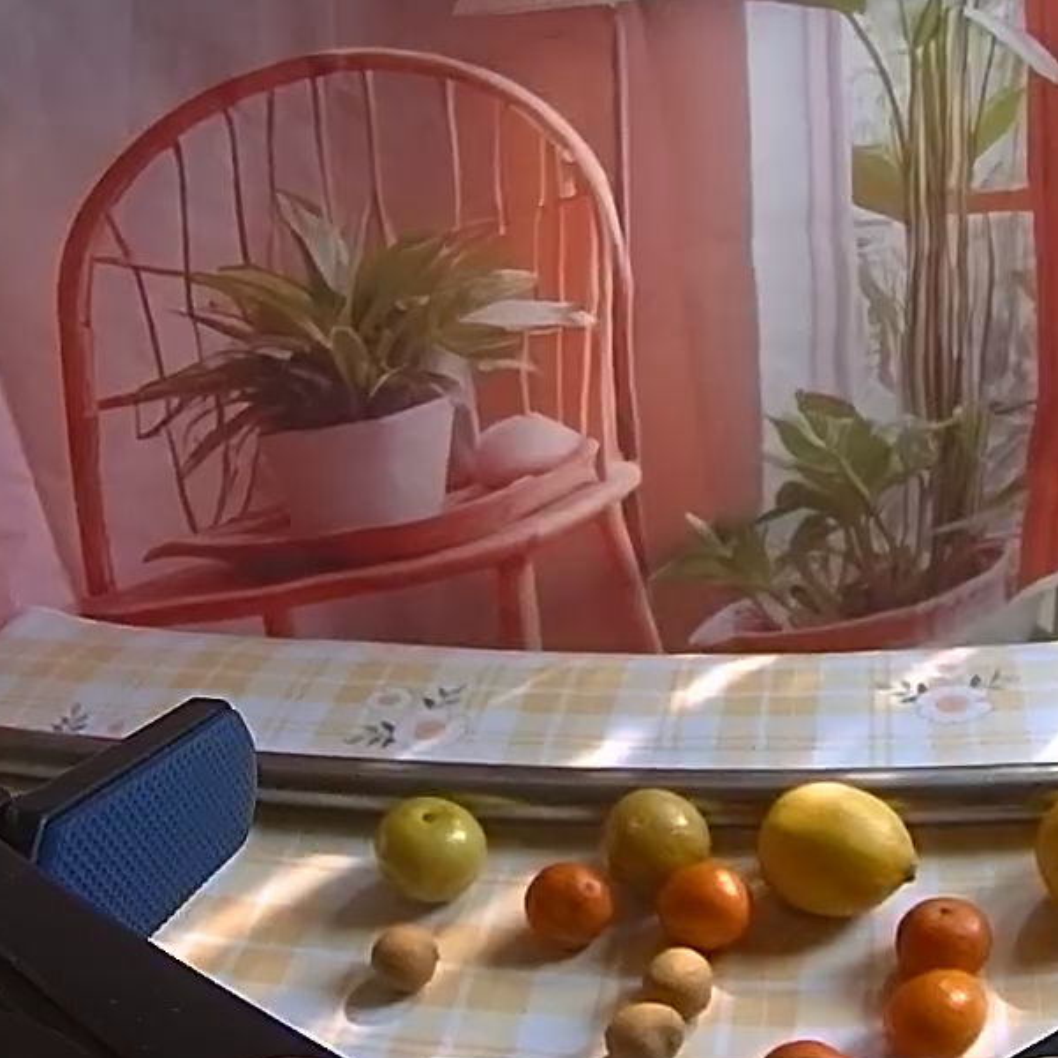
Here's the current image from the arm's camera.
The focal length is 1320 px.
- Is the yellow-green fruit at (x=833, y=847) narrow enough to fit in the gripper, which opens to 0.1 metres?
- Yes.
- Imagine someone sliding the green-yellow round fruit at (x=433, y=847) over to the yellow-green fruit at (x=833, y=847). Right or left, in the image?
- Right.
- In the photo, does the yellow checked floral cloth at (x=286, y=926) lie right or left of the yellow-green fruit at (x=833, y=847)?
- Left.
